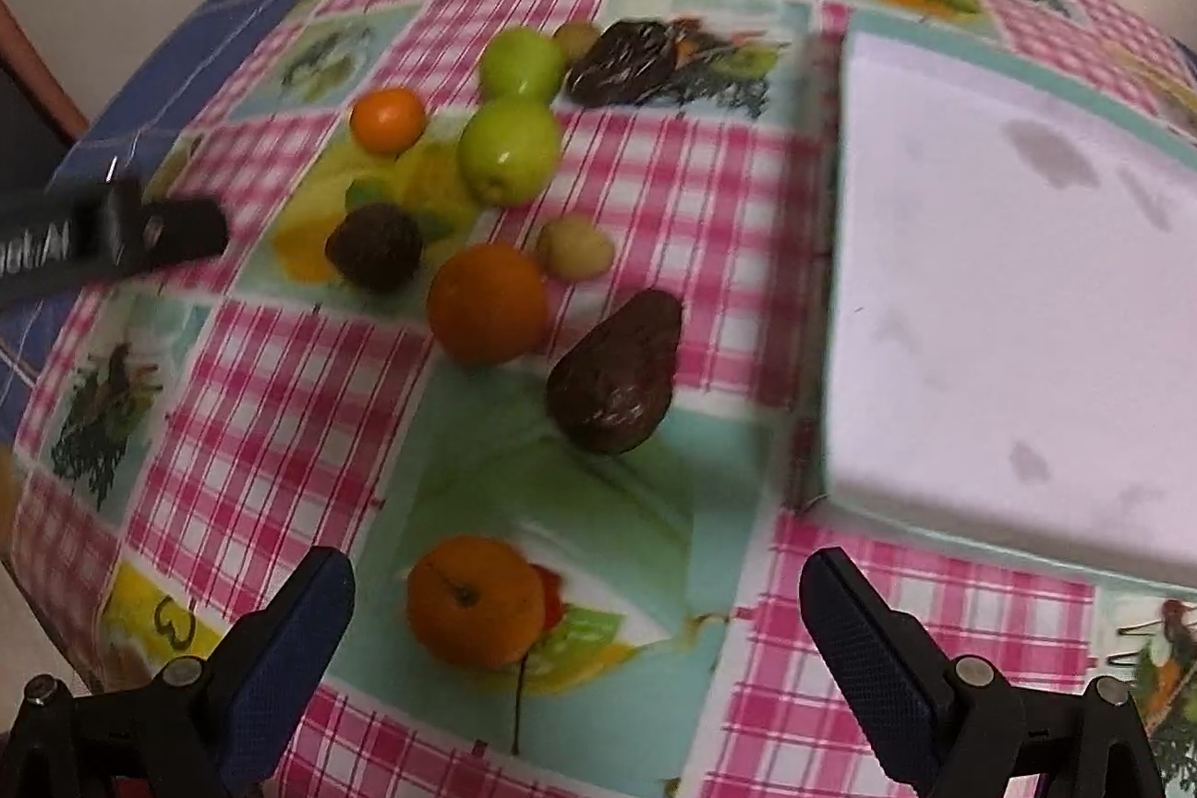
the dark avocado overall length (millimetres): 45
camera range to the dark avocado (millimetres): 141
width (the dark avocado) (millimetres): 30
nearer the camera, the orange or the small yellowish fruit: orange
